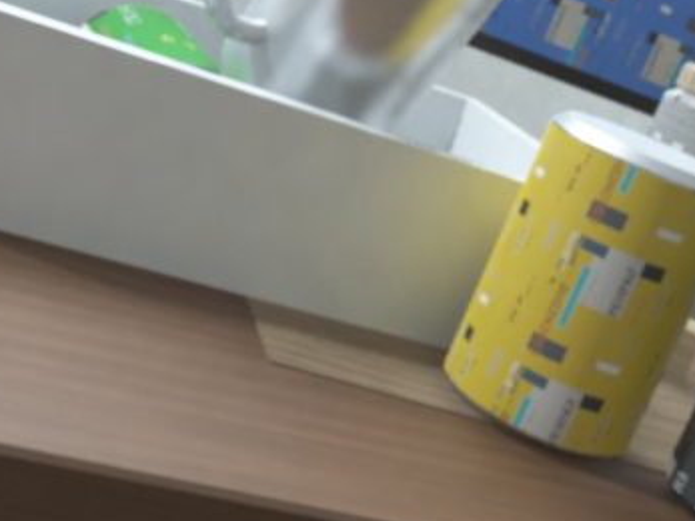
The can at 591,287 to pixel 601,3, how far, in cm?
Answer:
43.1 centimetres
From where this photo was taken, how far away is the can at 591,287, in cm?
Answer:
44.5 centimetres
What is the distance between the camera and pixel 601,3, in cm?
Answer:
83.0 centimetres
